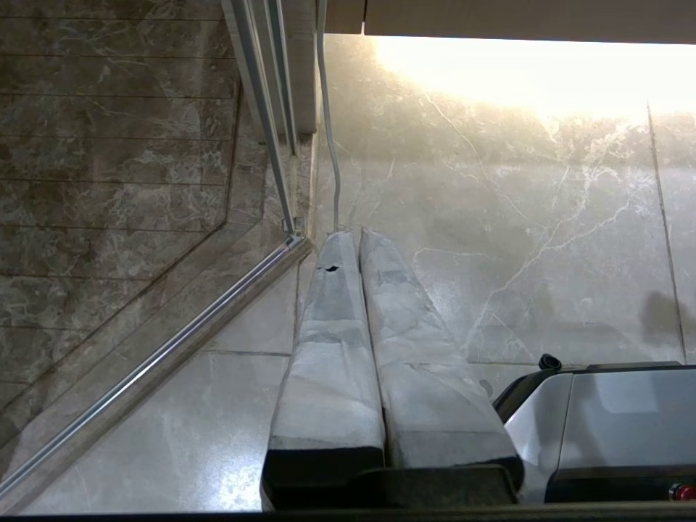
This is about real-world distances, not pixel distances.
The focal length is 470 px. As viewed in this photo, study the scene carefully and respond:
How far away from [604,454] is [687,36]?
0.46 m

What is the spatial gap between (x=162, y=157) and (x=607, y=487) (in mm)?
734

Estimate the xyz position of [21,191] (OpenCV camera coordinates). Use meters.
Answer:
(-0.526, -0.111, 0.725)

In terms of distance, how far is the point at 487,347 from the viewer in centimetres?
72.2

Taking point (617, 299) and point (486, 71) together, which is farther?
point (486, 71)

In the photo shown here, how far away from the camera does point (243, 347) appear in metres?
0.70

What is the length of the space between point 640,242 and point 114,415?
83.8 centimetres

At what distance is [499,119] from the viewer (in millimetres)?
827

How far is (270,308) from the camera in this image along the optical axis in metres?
0.72

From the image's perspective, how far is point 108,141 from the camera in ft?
2.50

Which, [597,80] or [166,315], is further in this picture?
[597,80]

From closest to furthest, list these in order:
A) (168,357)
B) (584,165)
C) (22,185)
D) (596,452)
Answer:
(596,452), (168,357), (22,185), (584,165)

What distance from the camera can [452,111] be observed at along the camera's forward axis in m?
0.83

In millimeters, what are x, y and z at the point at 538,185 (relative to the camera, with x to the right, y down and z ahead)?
(308, -123, 798)

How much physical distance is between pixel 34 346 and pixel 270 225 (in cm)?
38.9

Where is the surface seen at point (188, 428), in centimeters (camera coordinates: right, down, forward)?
(-22.9, 24.0, 66.1)

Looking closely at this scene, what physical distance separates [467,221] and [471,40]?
342 millimetres

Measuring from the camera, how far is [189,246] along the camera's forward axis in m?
0.72

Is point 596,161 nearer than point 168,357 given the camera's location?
No

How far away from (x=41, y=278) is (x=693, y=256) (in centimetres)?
100.9

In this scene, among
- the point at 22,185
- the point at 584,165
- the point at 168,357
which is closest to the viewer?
the point at 168,357

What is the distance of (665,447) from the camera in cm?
46.5

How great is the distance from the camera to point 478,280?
0.75 meters
